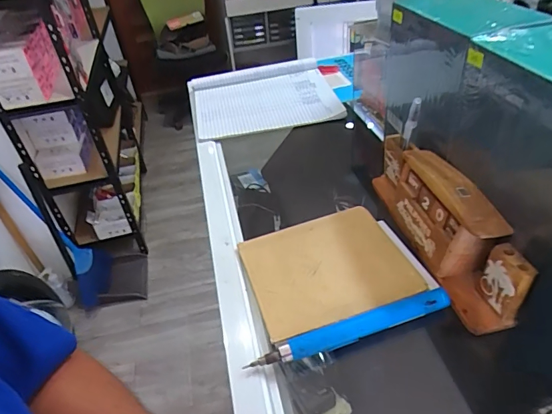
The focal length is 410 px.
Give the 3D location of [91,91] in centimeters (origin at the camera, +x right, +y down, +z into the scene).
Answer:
(-78.5, -49.1, 173.4)

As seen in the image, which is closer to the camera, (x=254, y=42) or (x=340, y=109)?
(x=340, y=109)

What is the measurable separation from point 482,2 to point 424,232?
1.405 feet

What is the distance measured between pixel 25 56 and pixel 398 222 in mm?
1214

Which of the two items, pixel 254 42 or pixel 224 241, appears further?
pixel 254 42

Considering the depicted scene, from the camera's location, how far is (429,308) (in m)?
0.364

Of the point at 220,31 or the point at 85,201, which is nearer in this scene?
the point at 85,201

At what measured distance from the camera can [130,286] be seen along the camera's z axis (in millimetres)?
1827

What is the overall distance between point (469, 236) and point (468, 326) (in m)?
0.086

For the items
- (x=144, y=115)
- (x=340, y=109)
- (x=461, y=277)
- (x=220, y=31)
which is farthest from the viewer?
(x=144, y=115)

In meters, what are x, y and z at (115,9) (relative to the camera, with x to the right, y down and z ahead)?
(-0.874, -1.078, 2.213)

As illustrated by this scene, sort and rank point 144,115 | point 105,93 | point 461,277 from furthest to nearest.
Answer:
1. point 144,115
2. point 105,93
3. point 461,277

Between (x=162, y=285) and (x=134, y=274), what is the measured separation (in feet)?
0.435

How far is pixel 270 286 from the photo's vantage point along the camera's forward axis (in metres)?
0.423

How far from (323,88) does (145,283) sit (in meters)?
1.423

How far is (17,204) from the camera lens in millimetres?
1445

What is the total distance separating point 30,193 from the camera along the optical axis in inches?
56.06

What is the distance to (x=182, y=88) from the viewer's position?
235.3 cm

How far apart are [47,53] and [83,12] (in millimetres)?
324

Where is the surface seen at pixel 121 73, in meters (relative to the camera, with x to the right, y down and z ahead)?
(-0.756, -0.654, 1.997)

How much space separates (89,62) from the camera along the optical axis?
160.1 centimetres

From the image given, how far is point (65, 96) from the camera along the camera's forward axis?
130.1cm

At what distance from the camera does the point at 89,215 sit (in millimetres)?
1696
